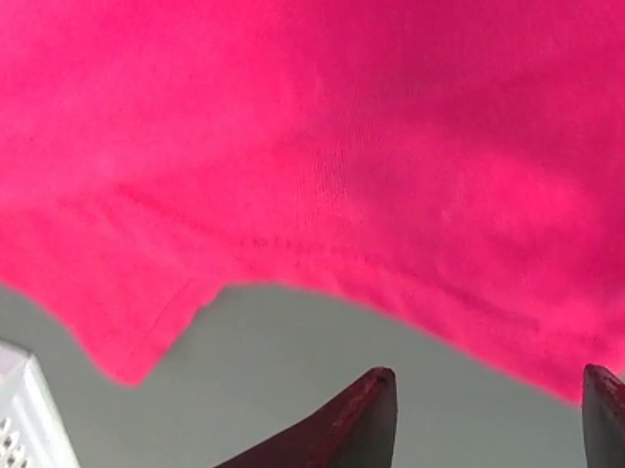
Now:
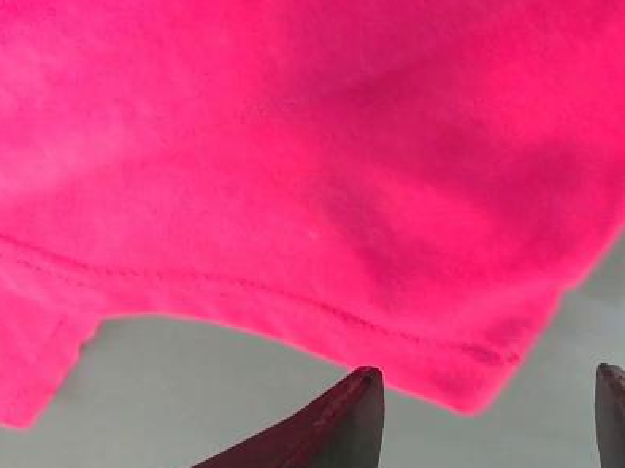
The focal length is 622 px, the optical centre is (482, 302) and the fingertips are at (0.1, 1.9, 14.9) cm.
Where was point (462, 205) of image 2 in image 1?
[602, 198]
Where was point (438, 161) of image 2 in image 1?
[588, 151]
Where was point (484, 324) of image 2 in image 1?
[606, 316]
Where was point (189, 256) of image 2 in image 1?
[321, 229]
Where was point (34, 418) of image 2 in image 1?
[145, 375]
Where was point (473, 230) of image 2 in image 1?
[609, 224]
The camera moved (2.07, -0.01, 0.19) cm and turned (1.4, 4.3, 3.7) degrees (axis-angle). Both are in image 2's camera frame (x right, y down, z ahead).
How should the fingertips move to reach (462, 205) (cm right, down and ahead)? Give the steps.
Match in image 1: (602, 198)
Lens distortion: small
Corrected for the turn = (602, 198) rotated by (-1.4, -4.3, -3.7) degrees = (548, 209)
Parallax in x = 548 − 462 = 86 px
Pixels from centre = 548 − 482 = 66 px
Depth = (focal length × move right − pixels from centre × move ahead) / parallax = (622 × 2.07 − 66 × 0.19) / 86 = (1287.54 − 12.54) / 86 = 1275 / 86 = 14.8 cm
Right of the camera = (x − centre x) × depth / focal length = (462 − 482) × 14.8 / 622 = -0.5 cm
Down from the camera = (y − centre y) × depth / focal length = (205 − 302) × 14.8 / 622 = -2.3 cm
Offset = (right, down, depth) − fingertips = (-0.5, -2.3, 14.8) − (0.1, 1.9, 14.9) = (-0.6, -4.2, -0.1) cm
Between the fingers? no
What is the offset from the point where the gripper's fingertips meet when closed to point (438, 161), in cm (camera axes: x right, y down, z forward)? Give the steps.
Match in image 1: (588, 151)
Lens distortion: small
Corrected for the turn = (588, 151) rotated by (-1.4, -4.3, -3.7) degrees = (531, 163)
Parallax in x = 531 − 438 = 93 px
Pixels from centre = 531 − 482 = 49 px
Depth = (focal length × move right − pixels from centre × move ahead) / parallax = (622 × 2.07 − 49 × 0.19) / 93 = (1287.54 − 9.31) / 93 = 1278.23 / 93 = 13.7 cm
Right of the camera = (x − centre x) × depth / focal length = (438 − 482) × 13.7 / 622 = -1.0 cm
Down from the camera = (y − centre y) × depth / focal length = (161 − 302) × 13.7 / 622 = -3.1 cm
Offset = (right, down, depth) − fingertips = (-1.0, -3.1, 13.7) − (0.1, 1.9, 14.9) = (-1.1, -5.0, -1.2) cm
Between the fingers? no
